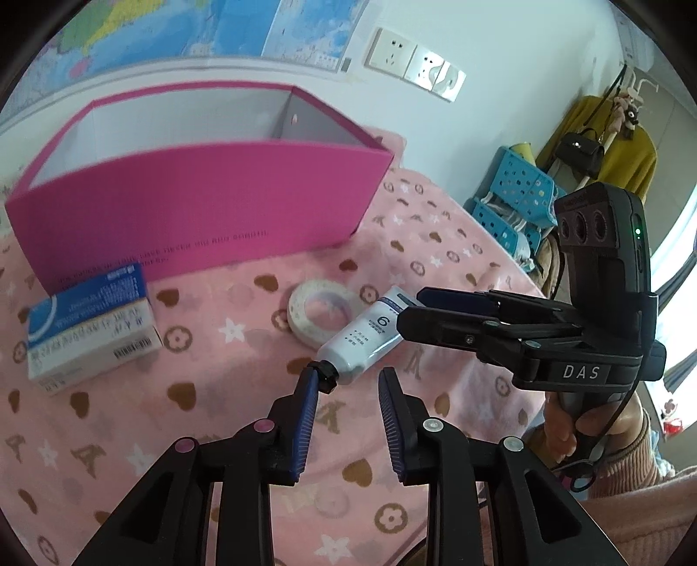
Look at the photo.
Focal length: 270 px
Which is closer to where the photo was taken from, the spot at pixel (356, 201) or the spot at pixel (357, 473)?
spot at pixel (357, 473)

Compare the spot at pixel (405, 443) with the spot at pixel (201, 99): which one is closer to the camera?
spot at pixel (405, 443)

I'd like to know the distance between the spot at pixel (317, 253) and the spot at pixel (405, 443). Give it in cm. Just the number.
19.9

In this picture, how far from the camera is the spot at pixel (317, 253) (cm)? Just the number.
24.4

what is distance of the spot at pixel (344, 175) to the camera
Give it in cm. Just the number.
18.6

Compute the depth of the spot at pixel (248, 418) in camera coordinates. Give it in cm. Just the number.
13.8

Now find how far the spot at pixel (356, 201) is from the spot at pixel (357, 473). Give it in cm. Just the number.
20.6

